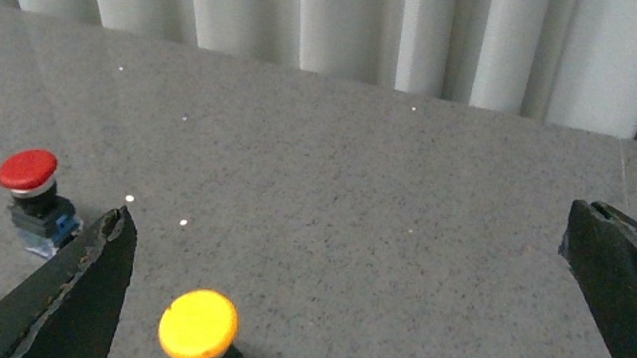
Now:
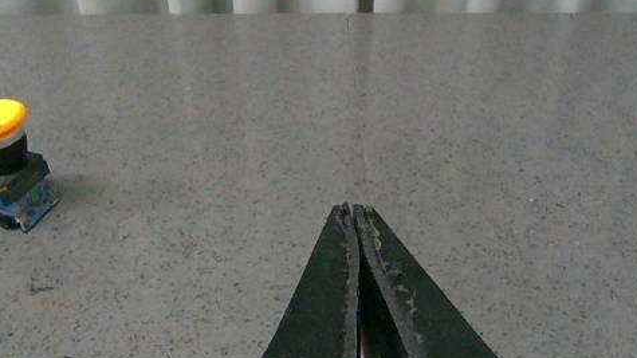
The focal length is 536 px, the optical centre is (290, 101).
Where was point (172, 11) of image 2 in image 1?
[399, 90]
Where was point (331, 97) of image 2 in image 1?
hidden
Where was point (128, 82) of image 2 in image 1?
[343, 203]
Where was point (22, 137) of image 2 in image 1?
[230, 348]
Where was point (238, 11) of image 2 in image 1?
[475, 105]
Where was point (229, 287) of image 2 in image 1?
out of view
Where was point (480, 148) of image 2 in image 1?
out of view
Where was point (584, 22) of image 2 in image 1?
out of view
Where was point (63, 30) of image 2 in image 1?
[282, 97]
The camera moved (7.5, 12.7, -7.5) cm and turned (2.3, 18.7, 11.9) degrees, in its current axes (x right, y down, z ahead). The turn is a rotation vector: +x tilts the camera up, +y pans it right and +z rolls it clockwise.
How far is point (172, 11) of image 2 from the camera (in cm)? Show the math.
Same point in image 1: (399, 90)
Lens distortion: small
With the camera's turn undone = (399, 90) rotated by (-2.3, -18.7, -11.9) degrees = (221, 108)
Parallax in y = 108 - 11 = 97 px
Pixels from centre = 108 - 101 = 7 px
Depth = (focal length * move down - pixels from centre * move ahead) / parallax = (536 * 12.7 - 7 * (-7.5)) / 97 = (6807.2 - (-52.5)) / 97 = 6859.7 / 97 = 70.7 cm
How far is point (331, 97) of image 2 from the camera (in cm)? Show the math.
Same point in image 1: hidden, so can't triangulate
Depth: about 48.6 cm
